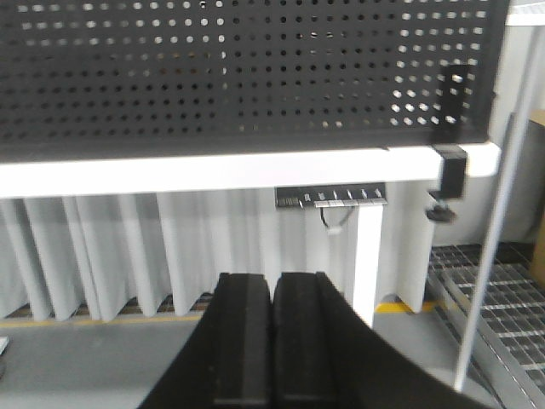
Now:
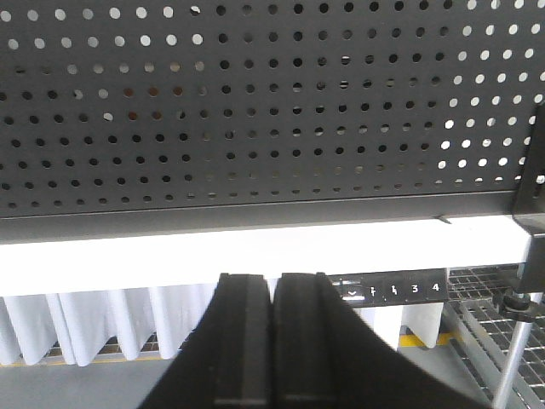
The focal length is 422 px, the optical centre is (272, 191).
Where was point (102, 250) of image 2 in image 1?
[153, 164]
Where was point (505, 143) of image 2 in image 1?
[425, 95]
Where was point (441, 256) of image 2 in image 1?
[381, 172]
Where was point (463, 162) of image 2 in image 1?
[397, 107]
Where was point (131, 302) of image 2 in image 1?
[150, 266]
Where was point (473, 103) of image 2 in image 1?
[400, 65]
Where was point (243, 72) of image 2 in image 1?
[248, 43]
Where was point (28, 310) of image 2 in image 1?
[61, 273]
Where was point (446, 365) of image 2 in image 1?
[430, 328]
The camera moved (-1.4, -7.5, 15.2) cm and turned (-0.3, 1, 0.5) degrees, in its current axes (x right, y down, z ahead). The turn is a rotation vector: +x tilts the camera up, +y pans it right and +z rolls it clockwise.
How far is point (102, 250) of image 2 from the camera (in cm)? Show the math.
In image 1: (153, 164)
Lens distortion: small
Without the rotation = (153, 164) rotated by (0.3, -1, -0.5) degrees = (145, 163)
Disparity in y = 163 − 250 = -87 px
Pixels from centre = 163 − 191 = -28 px
Depth = (focal length × move down − pixels from centre × move ahead) ÷ disparity = (422 × (-7.5) − (-28) × 15.2) ÷ (-87) = (-3165 − (-425.6)) ÷ (-87) = -2739.4 ÷ (-87) = 31.5 cm
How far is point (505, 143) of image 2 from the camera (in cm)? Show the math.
In image 1: (425, 95)
Lens distortion: small
Without the rotation = (425, 95) rotated by (0.3, -1, -0.5) degrees = (416, 92)
Disparity in x = 416 − 505 = -89 px
Pixels from centre = 416 − 272 = 144 px
Depth = (focal length × move right − pixels from centre × move ahead) ÷ disparity = (422 × (-1.4) − 144 × 15.2) ÷ (-89) = (-590.8 − 2188.8) ÷ (-89) = -2779.6 ÷ (-89) = 31.2 cm
